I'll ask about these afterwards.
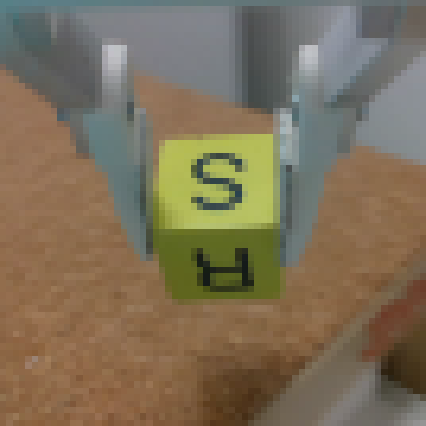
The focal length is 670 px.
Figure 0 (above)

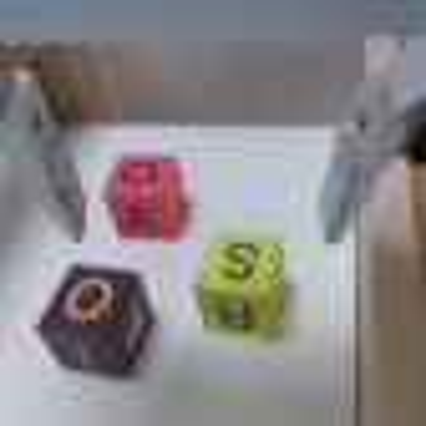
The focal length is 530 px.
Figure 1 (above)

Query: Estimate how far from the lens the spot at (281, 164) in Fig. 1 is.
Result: About 335mm.
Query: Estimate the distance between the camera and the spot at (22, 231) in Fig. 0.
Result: About 340mm.
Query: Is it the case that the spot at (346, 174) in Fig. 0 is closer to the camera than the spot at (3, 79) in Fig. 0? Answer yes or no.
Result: Yes.
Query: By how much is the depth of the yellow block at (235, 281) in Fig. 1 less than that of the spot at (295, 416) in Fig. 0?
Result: 37mm.
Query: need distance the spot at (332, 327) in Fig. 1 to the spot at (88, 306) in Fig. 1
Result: About 111mm.
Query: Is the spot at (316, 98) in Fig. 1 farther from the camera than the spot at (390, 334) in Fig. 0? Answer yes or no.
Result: Yes.
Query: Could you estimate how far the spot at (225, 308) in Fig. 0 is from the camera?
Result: About 279mm.
